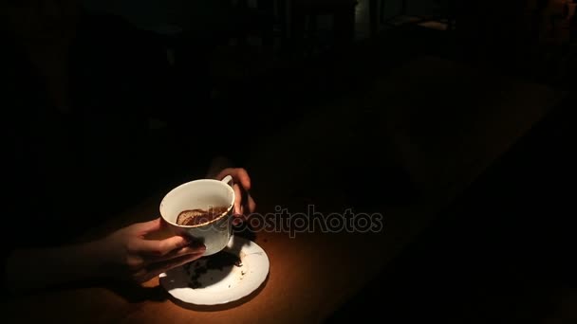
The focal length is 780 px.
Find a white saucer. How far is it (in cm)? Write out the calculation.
Position in the image: (218, 278)
Opposite edges: (168, 292), (268, 261)
Apparent span = √((268 - 168)² + (292 - 261)²) = 105 px
Physical span ≈ 13.7 cm
Depth = focal length · physical span / apparent span = 780 · 13.7 / 105 = 101.8 cm
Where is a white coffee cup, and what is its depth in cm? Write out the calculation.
Position in the image: (204, 202)
Opposite edges: (176, 187), (230, 238)
Apparent span = √((230 - 176)² + (238 - 187)²) = 74 px
Physical span ≈ 9.7 cm
Depth = focal length · physical span / apparent span = 780 · 9.7 / 74 = 102.2 cm
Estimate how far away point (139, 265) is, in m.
0.997
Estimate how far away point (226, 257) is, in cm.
106.2
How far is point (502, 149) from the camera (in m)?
1.334
